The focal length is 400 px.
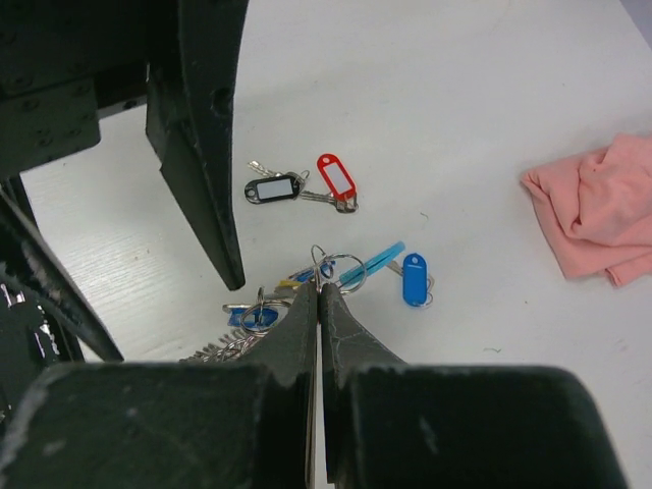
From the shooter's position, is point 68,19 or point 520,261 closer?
point 68,19

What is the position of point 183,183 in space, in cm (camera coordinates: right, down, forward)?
(-5.3, -2.3, 14.9)

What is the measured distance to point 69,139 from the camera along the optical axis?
141 mm

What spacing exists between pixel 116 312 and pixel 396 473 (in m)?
0.322

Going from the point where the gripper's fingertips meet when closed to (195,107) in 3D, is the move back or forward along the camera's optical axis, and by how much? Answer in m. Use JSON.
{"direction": "back", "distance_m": 0.033}

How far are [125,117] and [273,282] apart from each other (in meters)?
0.191

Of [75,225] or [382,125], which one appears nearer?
[75,225]

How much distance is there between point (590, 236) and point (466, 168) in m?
0.129

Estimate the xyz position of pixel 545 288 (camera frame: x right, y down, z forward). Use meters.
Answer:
(0.211, 0.041, 0.379)

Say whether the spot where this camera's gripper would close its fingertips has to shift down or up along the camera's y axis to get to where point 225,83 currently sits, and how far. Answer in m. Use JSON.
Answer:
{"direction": "up", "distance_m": 0.065}

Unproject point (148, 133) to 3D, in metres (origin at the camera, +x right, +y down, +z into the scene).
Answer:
(-0.071, -0.044, 0.157)

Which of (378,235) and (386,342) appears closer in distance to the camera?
(386,342)

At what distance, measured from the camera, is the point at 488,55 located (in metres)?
0.436

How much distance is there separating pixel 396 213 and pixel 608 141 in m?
0.275

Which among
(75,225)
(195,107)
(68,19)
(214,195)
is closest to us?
(68,19)

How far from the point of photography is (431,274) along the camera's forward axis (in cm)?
35.9

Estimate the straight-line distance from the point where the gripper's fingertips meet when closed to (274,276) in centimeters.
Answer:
18.7

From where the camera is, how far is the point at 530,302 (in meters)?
0.372

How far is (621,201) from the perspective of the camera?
350mm

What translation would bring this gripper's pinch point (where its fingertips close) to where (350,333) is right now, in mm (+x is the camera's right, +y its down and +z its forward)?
(8, 4, -54)

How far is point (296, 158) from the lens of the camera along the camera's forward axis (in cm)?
36.2

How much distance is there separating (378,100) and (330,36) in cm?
8.4

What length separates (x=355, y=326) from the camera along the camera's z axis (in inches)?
3.98

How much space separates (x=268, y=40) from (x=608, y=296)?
0.420 meters

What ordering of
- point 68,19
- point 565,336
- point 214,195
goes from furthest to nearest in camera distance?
point 565,336, point 214,195, point 68,19

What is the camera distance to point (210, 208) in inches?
5.55

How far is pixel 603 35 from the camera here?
0.479 m
